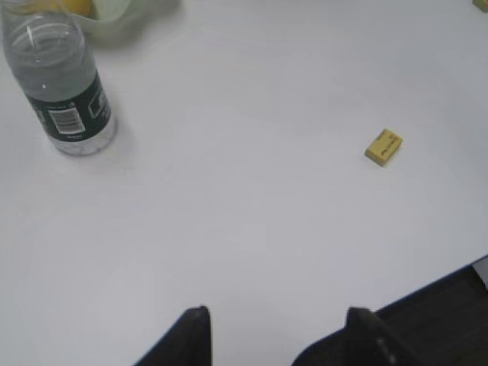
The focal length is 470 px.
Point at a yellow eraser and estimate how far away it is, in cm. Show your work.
Position in the image: (387, 144)
Edge pixels: (373, 160), (395, 134)
Span in the image = √((395 − 373)² + (160 − 134)²) = 34 px
Actual span ≈ 3.4 cm
Distance = focal length × actual span / span in the image = 470 × 3.4 / 34 = 47.0 cm
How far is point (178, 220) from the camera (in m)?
0.41
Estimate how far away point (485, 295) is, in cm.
116.6
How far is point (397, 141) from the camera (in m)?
0.45
